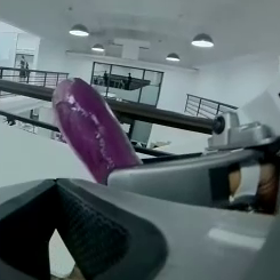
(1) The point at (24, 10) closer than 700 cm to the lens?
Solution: Yes.
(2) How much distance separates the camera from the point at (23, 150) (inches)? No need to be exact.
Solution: It's 26 in away.
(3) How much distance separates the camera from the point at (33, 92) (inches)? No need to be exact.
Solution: Estimated at 33 in.
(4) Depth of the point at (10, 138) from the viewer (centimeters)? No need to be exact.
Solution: Approximately 71 cm.
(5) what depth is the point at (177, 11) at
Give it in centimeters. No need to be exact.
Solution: 414 cm.
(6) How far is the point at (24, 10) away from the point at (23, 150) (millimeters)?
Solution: It comes to 4549 mm.
